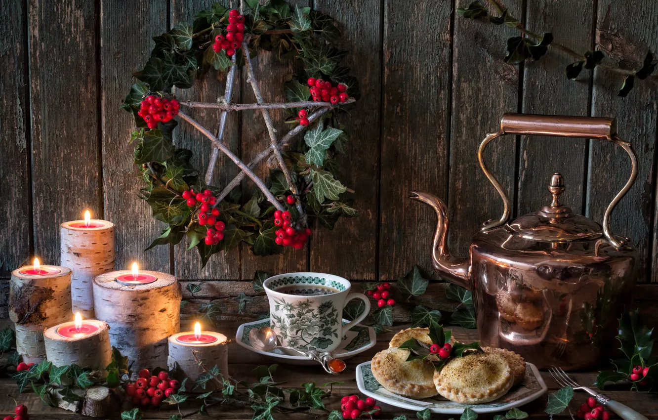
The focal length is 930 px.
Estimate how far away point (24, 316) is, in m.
0.94
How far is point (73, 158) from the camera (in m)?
1.10
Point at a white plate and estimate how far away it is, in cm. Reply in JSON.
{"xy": [449, 406], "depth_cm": 86.4}
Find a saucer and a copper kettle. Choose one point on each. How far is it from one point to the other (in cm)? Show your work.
Saucer: pixel (342, 353), depth ≈ 98.5 cm
Copper kettle: pixel (545, 262), depth ≈ 92.8 cm
Gap across the image ≈ 22.5 cm
Depth gap = 98.5 - 92.8 = 5.7 cm
Total distance = √(gap across the image² + depth gap²) = √(22.5² + 5.7²) = 23.2 cm
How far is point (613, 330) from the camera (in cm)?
96.1
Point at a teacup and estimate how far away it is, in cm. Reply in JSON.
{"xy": [310, 309], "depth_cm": 96.1}
